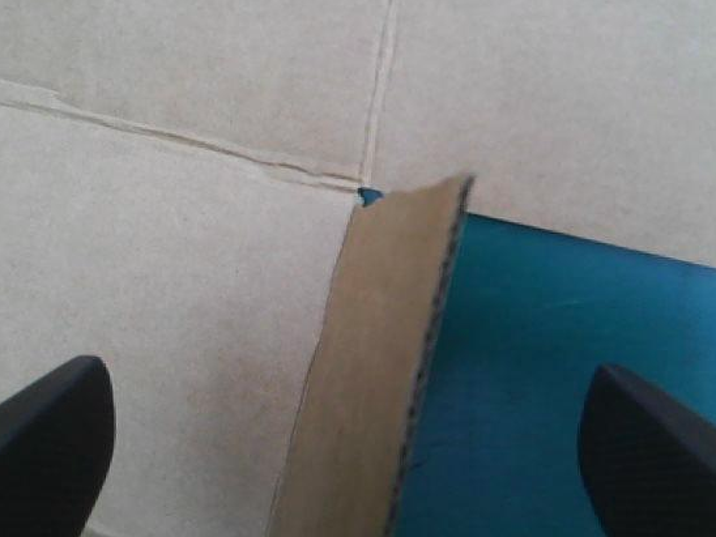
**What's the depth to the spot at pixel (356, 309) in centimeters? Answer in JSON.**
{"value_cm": 15.7}

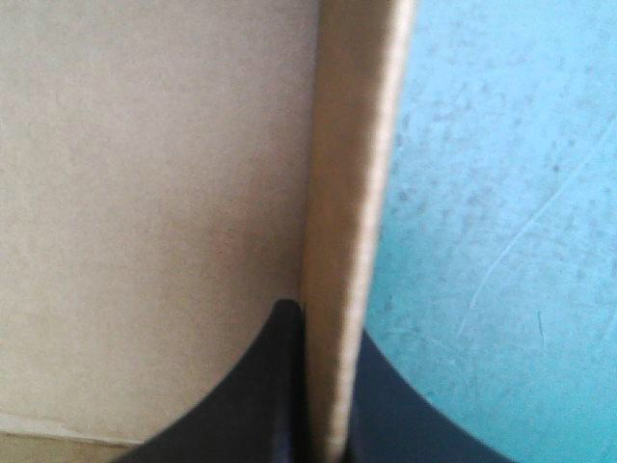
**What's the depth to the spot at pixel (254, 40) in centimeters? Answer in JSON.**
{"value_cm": 15.7}

